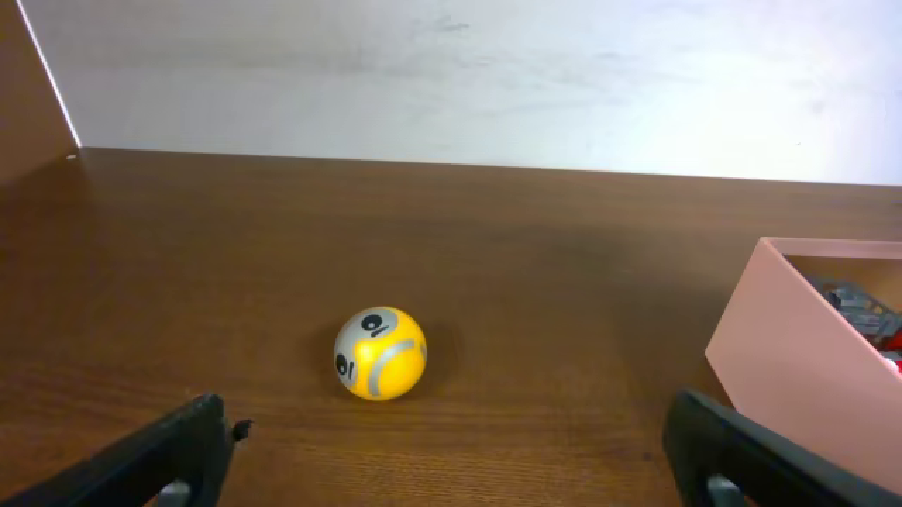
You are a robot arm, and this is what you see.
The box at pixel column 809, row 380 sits 23.7 centimetres from the camera.
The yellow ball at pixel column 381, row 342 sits 26.9 centimetres from the camera.
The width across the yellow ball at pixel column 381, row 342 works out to 5.6 centimetres.
